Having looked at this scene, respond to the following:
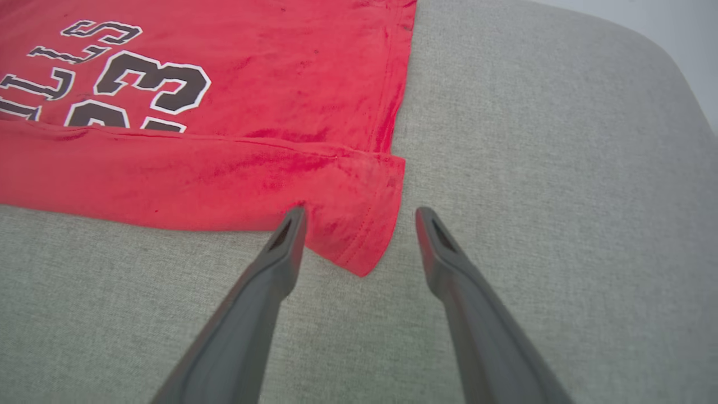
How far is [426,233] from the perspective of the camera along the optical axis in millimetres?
92

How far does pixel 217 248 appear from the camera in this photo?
0.509 ft

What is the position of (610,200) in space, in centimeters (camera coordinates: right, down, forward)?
(18.1, 0.1, 18.9)

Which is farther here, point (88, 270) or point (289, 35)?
point (289, 35)

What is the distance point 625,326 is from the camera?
156mm

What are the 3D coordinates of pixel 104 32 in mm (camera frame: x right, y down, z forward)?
(-210, -138, 215)

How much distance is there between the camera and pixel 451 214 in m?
0.17

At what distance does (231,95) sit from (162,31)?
105 mm

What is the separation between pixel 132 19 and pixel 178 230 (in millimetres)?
207

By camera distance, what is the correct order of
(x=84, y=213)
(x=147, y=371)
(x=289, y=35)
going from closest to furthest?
(x=147, y=371)
(x=84, y=213)
(x=289, y=35)

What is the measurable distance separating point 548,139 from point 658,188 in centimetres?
9.4

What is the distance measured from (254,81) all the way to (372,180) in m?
0.12

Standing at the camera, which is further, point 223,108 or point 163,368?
point 223,108

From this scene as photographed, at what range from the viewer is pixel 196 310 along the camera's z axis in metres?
0.14

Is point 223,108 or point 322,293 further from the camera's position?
point 223,108

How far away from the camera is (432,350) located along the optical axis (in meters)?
0.14

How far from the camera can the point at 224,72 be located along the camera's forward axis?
7.82 inches

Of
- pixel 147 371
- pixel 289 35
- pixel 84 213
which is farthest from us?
pixel 289 35

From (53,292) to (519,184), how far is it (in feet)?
0.96

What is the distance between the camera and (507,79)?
0.23m

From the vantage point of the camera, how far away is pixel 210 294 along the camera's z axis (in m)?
0.15

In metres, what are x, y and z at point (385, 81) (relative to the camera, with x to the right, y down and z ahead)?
(0.021, -0.089, 0.207)

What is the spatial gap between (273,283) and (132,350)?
0.13m
